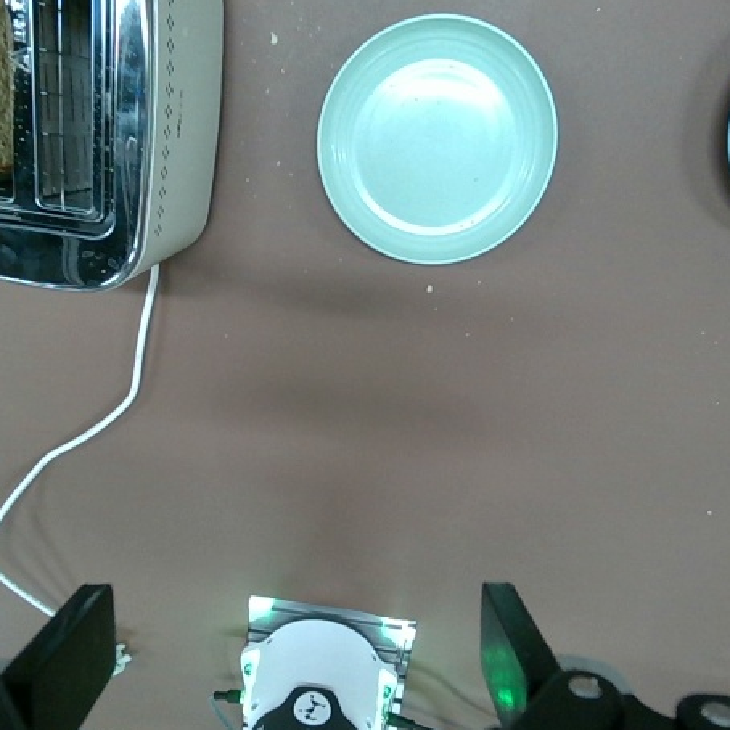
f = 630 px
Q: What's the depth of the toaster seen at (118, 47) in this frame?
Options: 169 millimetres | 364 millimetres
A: 364 millimetres
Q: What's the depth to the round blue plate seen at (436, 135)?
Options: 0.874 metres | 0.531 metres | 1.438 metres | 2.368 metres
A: 0.531 metres
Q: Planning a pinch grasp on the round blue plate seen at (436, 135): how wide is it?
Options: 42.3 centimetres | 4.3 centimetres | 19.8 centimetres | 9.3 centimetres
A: 19.8 centimetres
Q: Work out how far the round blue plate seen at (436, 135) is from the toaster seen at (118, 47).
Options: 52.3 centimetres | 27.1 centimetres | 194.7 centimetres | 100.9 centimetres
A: 27.1 centimetres
